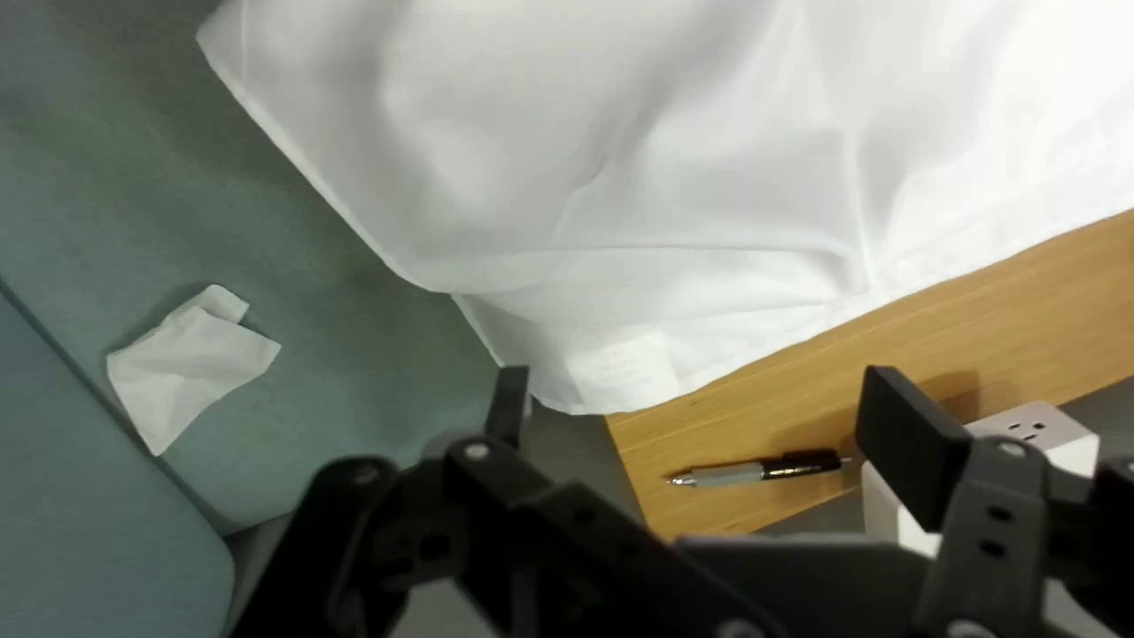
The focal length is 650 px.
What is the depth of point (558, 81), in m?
0.31
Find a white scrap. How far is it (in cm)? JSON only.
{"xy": [185, 363], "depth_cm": 60.1}
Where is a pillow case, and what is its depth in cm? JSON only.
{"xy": [621, 167], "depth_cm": 32.6}
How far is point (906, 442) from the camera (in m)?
0.14
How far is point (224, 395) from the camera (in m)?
0.64
